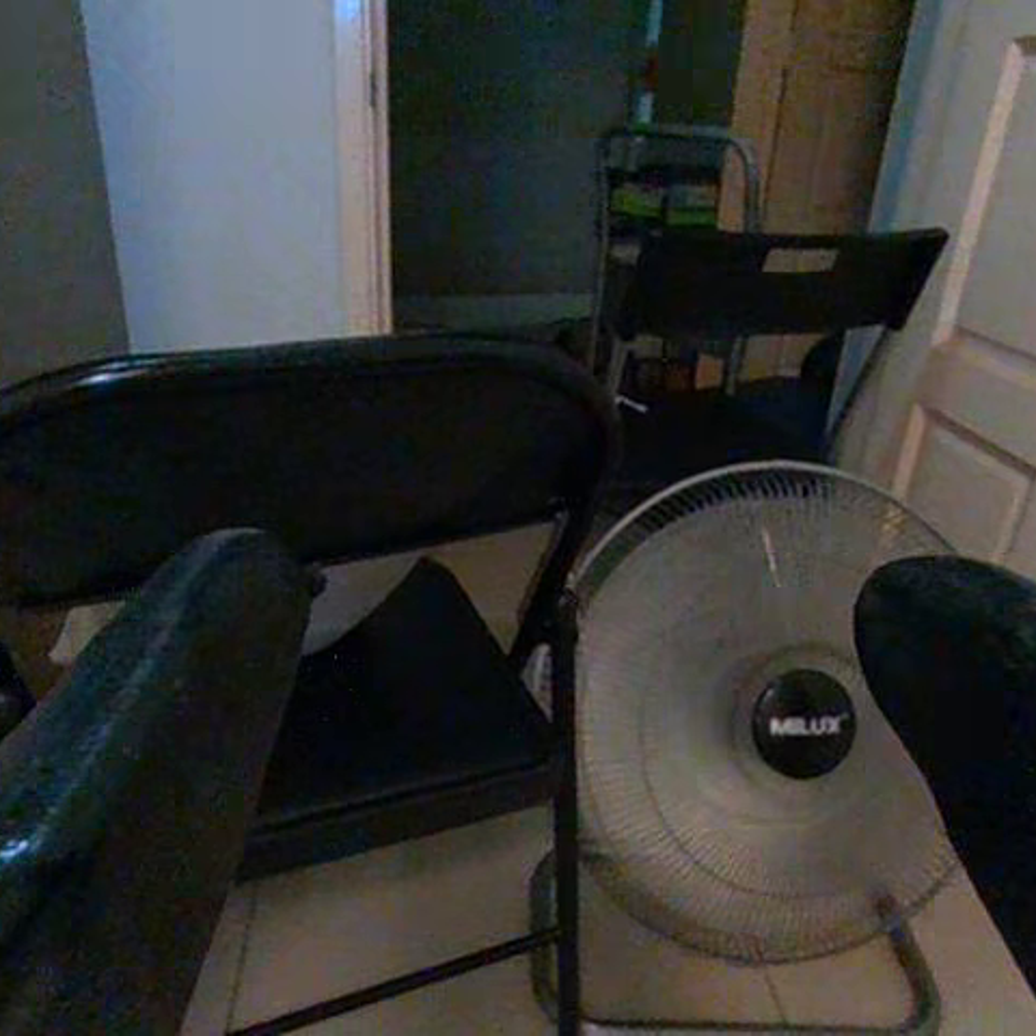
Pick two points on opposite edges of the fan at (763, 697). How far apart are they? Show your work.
Real size ≈ 42.2 cm
Endpoints: (759, 465), (769, 961)
Size in pixels = sqrt((769 - 759)^2 + (961 - 465)^2) = 496 px
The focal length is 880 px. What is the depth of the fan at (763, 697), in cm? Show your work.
Depth = focal length * real size / size in pixels = 880 * 42.2 / 496 = 74.9 cm
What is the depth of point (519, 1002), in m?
0.854
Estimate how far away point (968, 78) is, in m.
0.971
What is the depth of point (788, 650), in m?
0.736
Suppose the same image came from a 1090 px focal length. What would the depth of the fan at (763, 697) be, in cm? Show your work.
Depth = focal length * real size / size in pixels = 1090 * 42.2 / 496 = 92.7 cm
